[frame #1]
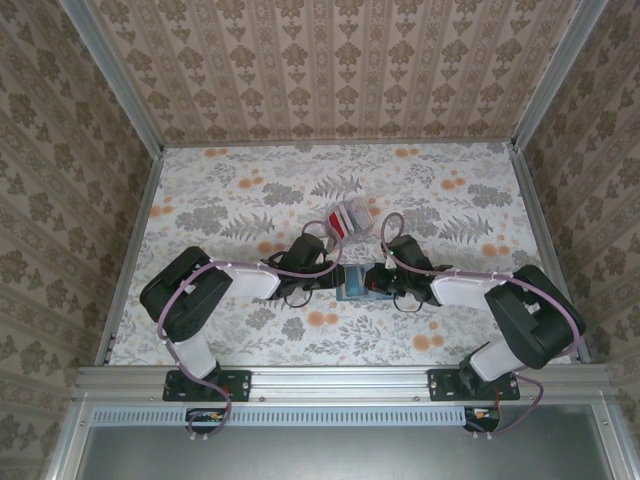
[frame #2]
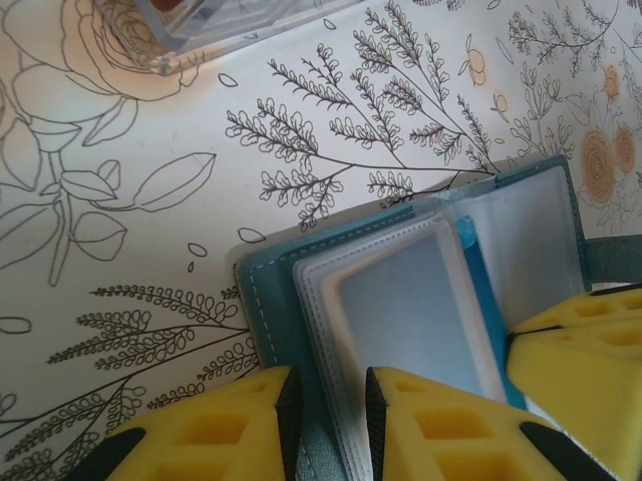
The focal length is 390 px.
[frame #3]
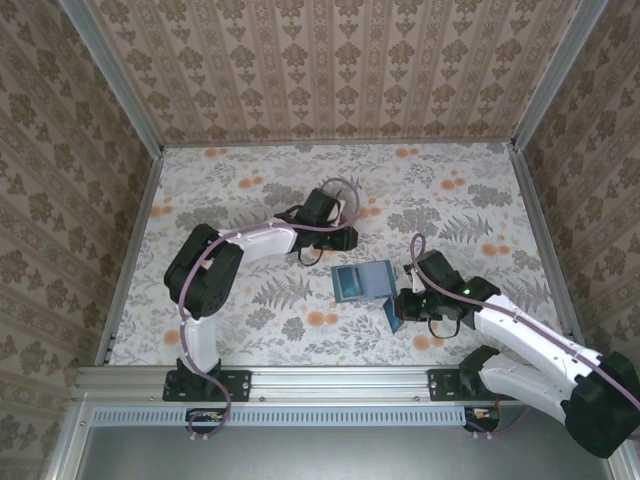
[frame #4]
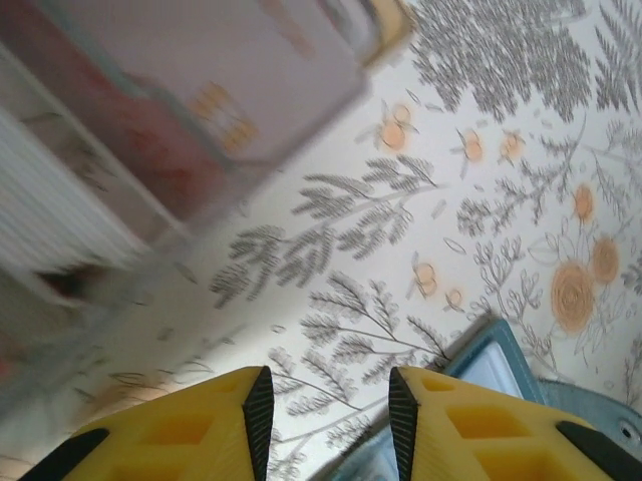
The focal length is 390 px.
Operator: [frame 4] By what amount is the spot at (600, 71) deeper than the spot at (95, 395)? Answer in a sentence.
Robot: The range offset of the spot at (600, 71) beyond the spot at (95, 395) is 13.6 centimeters.
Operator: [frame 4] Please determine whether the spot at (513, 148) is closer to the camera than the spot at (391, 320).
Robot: Nope
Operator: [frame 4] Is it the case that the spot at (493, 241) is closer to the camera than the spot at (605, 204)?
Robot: Yep
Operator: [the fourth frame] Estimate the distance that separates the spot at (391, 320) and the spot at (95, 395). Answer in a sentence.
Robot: The straight-line distance between the spot at (391, 320) and the spot at (95, 395) is 10.4 centimeters.
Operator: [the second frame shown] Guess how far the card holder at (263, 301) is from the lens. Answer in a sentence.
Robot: The z-distance from the camera to the card holder at (263, 301) is 9.1 centimeters.
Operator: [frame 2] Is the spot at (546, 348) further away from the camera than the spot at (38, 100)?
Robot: Yep
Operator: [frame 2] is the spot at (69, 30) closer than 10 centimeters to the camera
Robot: Yep
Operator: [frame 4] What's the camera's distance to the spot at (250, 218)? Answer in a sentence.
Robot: Measured from the camera, the spot at (250, 218) is 13.2 centimeters away.
